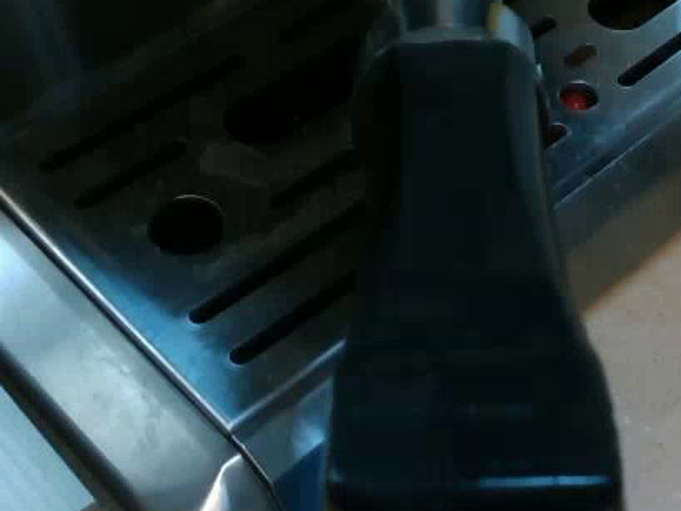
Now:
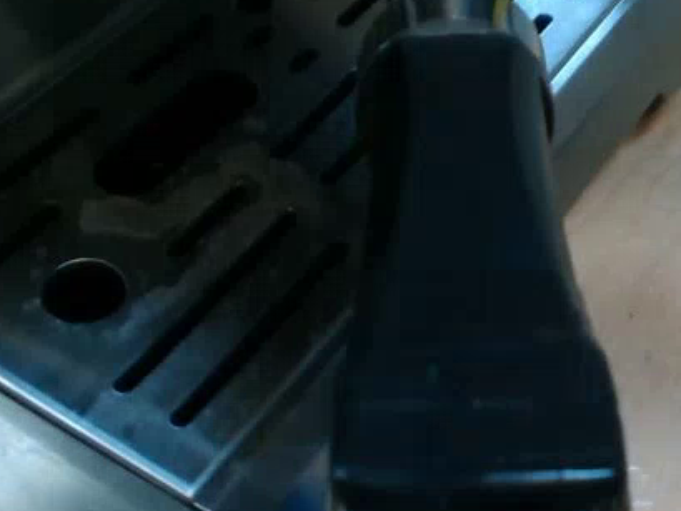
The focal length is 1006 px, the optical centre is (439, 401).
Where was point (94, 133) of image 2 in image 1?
[234, 82]
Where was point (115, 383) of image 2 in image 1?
[191, 314]
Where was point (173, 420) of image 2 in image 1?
[233, 357]
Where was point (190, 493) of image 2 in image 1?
[231, 426]
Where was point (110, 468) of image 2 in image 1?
[168, 389]
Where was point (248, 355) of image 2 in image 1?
[317, 311]
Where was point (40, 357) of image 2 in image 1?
[134, 277]
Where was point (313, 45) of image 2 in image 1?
hidden
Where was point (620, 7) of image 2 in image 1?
out of view
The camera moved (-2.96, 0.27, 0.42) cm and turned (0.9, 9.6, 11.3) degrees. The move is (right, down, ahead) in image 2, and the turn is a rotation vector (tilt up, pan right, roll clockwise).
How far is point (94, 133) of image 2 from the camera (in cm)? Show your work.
Match in image 1: (234, 82)
Lens distortion: small
Without the rotation = (234, 82) rotated by (-0.9, -9.6, -11.3) degrees = (-9, 148)
Parallax in x = -9 - 94 = -103 px
Pixels from centre = -9 - 439 = -448 px
Depth = (focal length * move right - pixels from centre * move ahead) / parallax = (1006 * (-2.96) - (-448) * 0.42) / (-103) = (-2977.76 - (-188.16)) / (-103) = -2789.6 / (-103) = 27.1 cm
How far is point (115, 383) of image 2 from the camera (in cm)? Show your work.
Match in image 1: (191, 314)
Lens distortion: small
Without the rotation = (191, 314) rotated by (-0.9, -9.6, -11.3) degrees = (-8, 396)
Parallax in x = -8 - 115 = -123 px
Pixels from centre = -8 - 439 = -447 px
Depth = (focal length * move right - pixels from centre * move ahead) / parallax = (1006 * (-2.96) - (-447) * 0.42) / (-123) = (-2977.76 - (-187.74)) / (-123) = -2790.02 / (-123) = 22.7 cm
